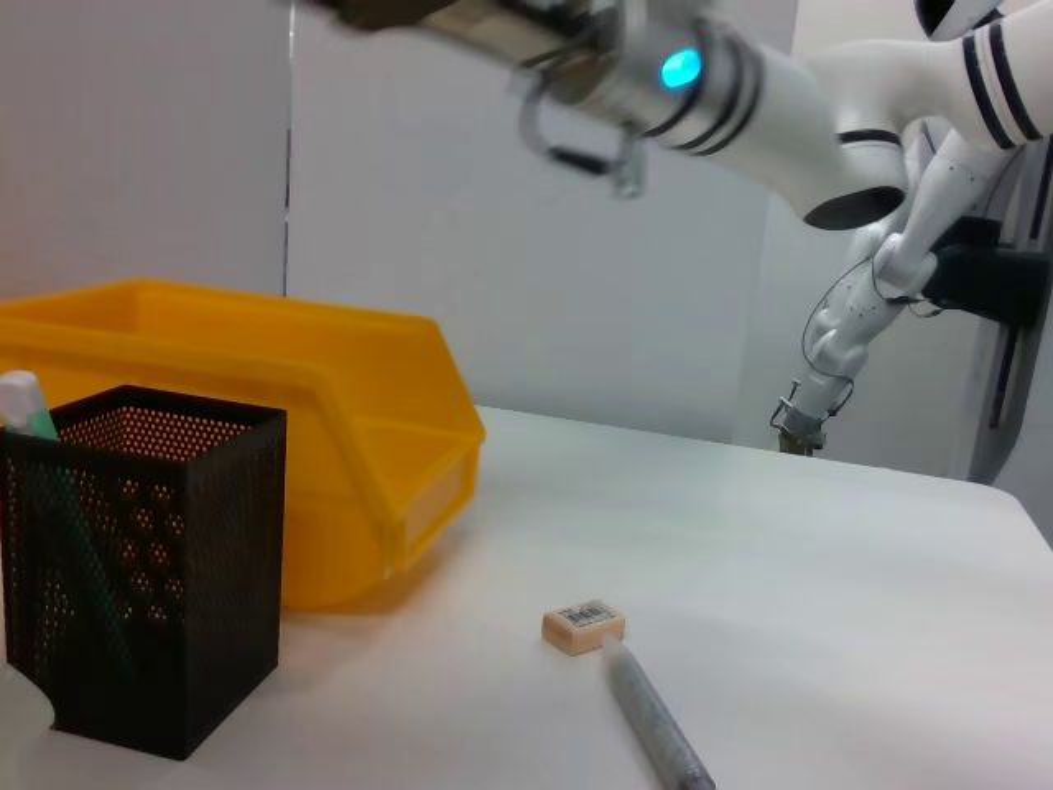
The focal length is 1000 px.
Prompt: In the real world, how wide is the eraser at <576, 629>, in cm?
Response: 2.2 centimeters

